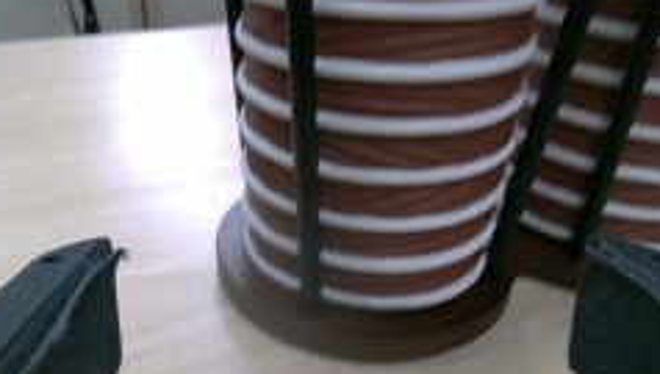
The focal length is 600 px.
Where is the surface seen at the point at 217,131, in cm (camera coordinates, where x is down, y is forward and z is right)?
(-3.0, 32.8, -6.2)

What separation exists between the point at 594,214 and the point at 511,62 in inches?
3.02

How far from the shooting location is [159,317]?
19.3 cm

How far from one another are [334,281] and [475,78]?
0.070 metres

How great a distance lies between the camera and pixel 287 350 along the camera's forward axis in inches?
7.25

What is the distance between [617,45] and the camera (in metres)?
0.195

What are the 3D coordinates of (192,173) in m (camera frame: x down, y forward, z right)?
(-0.006, 0.283, -0.065)

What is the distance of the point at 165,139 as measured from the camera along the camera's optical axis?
0.314 meters

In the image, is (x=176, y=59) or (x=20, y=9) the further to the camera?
(x=20, y=9)

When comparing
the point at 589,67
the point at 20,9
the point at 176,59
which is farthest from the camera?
the point at 20,9

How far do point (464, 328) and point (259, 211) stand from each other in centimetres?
7.4

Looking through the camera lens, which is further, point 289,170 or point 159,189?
point 159,189

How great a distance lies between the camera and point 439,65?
0.151 m

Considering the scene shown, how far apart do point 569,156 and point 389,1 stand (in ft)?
0.339

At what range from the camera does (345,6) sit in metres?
0.143

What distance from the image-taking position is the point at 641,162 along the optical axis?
205 millimetres

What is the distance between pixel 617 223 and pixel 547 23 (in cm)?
7.3

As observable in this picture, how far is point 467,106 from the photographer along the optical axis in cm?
16.0

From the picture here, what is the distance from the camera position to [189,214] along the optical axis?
249 millimetres

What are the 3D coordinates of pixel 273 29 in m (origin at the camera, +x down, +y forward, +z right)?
(-0.040, 0.155, -0.015)

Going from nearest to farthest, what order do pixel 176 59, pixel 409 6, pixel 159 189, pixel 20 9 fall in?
pixel 409 6 → pixel 159 189 → pixel 176 59 → pixel 20 9

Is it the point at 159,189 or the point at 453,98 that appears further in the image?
the point at 159,189

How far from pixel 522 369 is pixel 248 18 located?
5.17 inches
